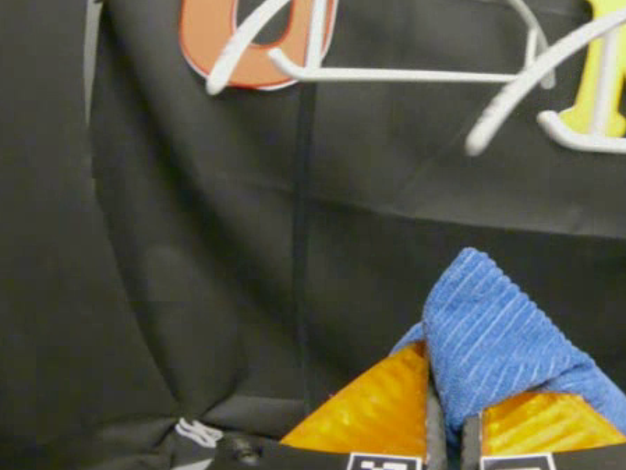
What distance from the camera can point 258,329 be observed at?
942 mm

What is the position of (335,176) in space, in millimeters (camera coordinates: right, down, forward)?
(34, -101, 681)

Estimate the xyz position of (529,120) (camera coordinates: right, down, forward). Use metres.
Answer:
(0.302, -0.179, 0.553)

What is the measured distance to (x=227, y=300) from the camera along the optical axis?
92.9cm

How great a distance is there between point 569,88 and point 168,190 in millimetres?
716

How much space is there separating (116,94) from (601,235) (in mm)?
898

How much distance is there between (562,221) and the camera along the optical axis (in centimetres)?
62.4

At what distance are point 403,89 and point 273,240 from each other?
36.8 centimetres

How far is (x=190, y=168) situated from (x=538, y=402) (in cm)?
73.9

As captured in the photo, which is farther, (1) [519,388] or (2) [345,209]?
(2) [345,209]

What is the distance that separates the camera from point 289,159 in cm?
68.5

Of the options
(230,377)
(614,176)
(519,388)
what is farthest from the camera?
(230,377)

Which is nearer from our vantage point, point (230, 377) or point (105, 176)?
point (105, 176)

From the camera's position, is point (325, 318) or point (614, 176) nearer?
point (614, 176)

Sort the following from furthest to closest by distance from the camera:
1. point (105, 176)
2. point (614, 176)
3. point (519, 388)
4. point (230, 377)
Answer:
point (230, 377), point (105, 176), point (614, 176), point (519, 388)

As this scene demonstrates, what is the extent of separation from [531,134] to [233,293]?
2.147ft

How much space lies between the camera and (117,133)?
2.542 ft

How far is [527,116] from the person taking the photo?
55.1 centimetres

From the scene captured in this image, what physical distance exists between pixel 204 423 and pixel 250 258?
584mm

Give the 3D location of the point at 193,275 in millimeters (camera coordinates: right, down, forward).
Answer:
(-251, 102, 904)

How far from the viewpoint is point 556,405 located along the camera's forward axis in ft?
0.299

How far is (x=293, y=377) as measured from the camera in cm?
100.8

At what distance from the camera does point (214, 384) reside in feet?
3.327
